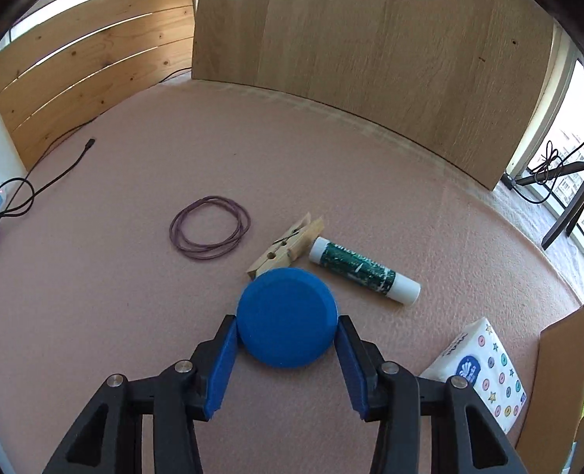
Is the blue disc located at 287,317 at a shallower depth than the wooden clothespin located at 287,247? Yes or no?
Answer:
yes
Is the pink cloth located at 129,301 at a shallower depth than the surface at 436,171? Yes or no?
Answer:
yes
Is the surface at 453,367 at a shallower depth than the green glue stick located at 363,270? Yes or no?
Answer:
yes
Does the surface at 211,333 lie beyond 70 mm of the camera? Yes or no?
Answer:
yes
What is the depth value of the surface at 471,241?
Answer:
The surface at 471,241 sits about 0.171 m away.
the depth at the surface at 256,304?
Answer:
Looks like 0.106 m.
